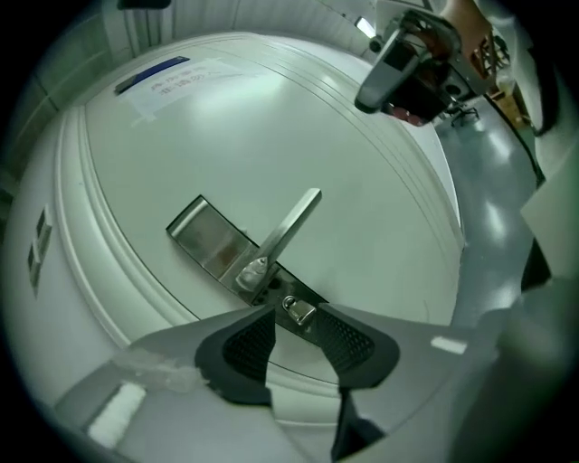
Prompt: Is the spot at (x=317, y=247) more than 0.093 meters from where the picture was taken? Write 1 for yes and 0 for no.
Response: 1

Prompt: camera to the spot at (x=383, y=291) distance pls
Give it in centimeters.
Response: ~23.4 centimeters

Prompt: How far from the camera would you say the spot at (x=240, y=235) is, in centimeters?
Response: ~17.1 centimeters

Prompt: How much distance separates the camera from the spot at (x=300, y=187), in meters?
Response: ~0.217 meters

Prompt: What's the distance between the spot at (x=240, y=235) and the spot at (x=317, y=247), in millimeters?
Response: ~114 millimeters

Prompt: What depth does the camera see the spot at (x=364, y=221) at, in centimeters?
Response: ~24.3 centimeters

